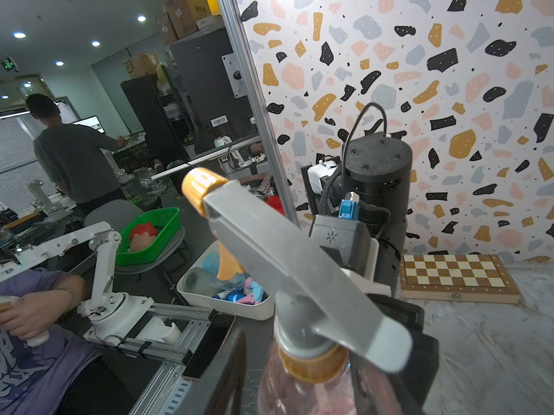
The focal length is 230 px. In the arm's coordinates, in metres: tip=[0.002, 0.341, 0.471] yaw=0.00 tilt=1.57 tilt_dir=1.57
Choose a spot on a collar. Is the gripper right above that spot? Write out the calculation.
Collar: at (312, 363)
Spot straight below the gripper: (299, 338)
Gap right in the image ≈ 0.005 m
Gap up in the image ≈ -0.012 m
Image right, in the arm's axes = (cos(yaw), sin(yaw)) = (cos(0.00), sin(0.00)) = (1.000, 0.000)
Image up, in the arm's axes = (-sin(yaw), cos(yaw)) = (0.000, 1.000)
Move = gap right × image right + gap up × image up = 0.005 × (1.000, 0.000) + (-0.012) × (0.000, 1.000) = (0.005, -0.012) m
New position = tip + move = (0.002, 0.341) + (0.005, -0.012) = (0.007, 0.329) m
Distance to move = √(0.005² + (-0.012)²) = 0.013 m
Lined up (within 0.02 m)? 0.013 < 0.02, so yes
